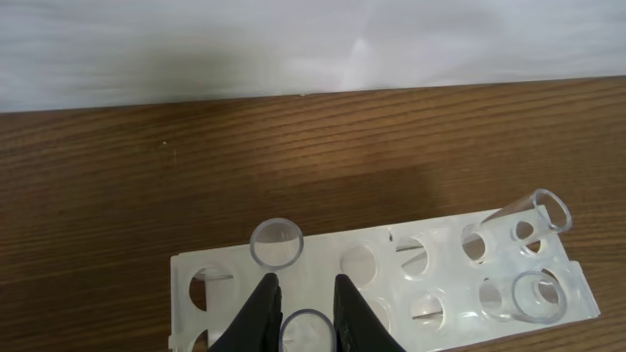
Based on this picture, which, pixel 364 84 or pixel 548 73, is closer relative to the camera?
pixel 364 84

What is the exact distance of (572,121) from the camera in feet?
1.003

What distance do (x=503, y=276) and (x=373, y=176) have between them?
0.419 ft

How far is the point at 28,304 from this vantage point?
19.2 cm

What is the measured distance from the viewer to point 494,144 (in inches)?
11.15

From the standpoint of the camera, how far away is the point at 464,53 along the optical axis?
26.8 centimetres

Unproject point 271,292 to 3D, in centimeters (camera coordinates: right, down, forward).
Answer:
(-0.9, 3.1, 8.5)

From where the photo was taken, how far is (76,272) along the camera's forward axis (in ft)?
0.663

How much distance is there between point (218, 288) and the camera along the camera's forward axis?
0.123 metres

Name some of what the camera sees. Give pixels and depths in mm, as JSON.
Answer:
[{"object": "gripped tube", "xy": [305, 326], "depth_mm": 123}, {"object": "tilted tube", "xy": [533, 217], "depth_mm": 151}]

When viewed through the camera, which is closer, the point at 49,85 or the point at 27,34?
the point at 27,34

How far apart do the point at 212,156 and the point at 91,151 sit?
8.9 centimetres

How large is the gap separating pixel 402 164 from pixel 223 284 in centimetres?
18.6

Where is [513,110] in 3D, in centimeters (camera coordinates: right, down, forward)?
(19.9, -6.4, 30.2)

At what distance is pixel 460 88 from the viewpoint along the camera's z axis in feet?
0.999

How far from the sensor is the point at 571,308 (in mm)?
142

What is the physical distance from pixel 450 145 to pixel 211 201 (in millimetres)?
206

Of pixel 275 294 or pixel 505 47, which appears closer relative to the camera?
pixel 275 294
